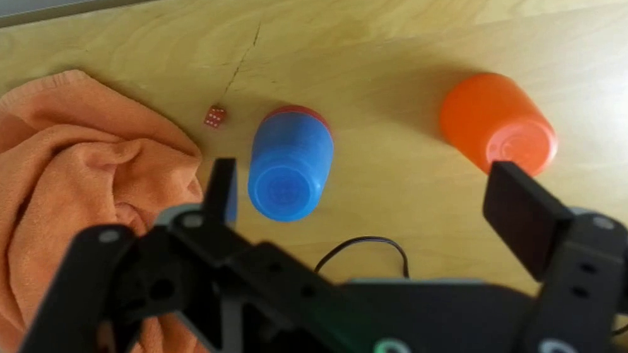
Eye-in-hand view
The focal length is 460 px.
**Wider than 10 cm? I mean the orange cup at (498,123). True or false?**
false

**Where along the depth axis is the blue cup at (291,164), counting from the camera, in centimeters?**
34.6 cm

